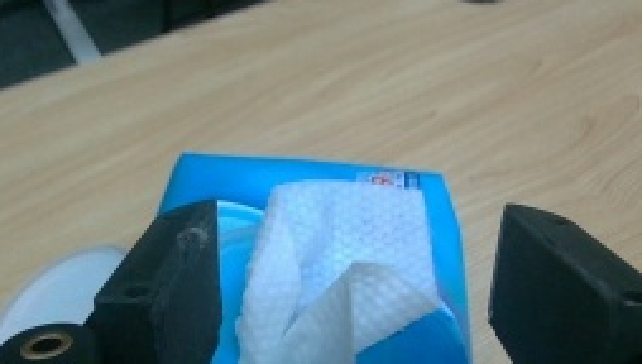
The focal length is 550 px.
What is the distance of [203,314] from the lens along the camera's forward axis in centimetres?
8.9

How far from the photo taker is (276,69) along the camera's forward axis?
0.39 metres

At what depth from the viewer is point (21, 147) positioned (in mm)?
339

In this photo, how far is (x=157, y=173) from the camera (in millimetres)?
319

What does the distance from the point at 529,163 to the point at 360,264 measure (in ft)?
0.61

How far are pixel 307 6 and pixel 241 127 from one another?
6.26 inches

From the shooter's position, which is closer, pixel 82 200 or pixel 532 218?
pixel 532 218

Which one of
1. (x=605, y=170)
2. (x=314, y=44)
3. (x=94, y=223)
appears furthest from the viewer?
(x=314, y=44)

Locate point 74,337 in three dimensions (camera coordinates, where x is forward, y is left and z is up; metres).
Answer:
(0.066, 0.031, -0.019)

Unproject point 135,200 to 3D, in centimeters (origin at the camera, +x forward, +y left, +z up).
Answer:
(30.3, 10.4, -1.1)

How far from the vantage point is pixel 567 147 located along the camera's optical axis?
0.33 m

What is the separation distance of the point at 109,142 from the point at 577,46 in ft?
1.08

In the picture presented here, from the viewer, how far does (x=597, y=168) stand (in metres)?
0.31

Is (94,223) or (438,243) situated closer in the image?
(438,243)

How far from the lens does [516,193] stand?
30.1 cm

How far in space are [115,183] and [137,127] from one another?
0.05m

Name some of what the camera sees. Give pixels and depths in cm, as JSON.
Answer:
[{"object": "table", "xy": [592, 89], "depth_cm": 36.7}, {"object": "tissue pack", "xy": [438, 238], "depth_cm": 20.1}, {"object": "crumpled white tissue", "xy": [329, 314], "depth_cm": 15.0}]

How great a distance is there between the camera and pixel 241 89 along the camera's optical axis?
1.238ft
